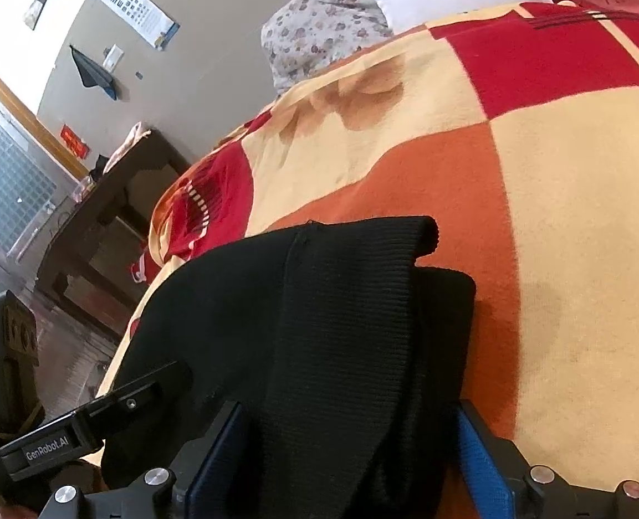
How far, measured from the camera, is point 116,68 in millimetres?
1378

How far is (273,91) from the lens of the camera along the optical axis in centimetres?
132.6

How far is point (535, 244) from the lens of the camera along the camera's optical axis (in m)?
0.135

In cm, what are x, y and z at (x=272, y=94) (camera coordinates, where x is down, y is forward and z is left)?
(-71.2, 134.2, 20.6)

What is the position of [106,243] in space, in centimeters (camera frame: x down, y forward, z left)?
(-17.7, 210.6, 150.9)

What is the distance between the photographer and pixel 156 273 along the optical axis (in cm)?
167.5

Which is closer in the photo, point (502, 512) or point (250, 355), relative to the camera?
point (502, 512)

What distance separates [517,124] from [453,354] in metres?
0.148

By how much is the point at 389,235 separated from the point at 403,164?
117 mm

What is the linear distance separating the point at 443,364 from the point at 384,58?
0.402 metres

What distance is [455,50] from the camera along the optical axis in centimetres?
21.9

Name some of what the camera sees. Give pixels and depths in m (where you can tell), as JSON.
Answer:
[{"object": "pants", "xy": [338, 369], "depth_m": 0.105}, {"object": "ribbed band", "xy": [366, 236]}]

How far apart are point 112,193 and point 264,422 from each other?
1.729 metres

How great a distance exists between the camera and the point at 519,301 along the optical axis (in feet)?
0.411

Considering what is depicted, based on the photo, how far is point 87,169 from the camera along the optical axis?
2000mm

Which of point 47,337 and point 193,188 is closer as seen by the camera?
point 193,188

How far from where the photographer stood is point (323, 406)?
0.100m

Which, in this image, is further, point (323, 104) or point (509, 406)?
point (323, 104)
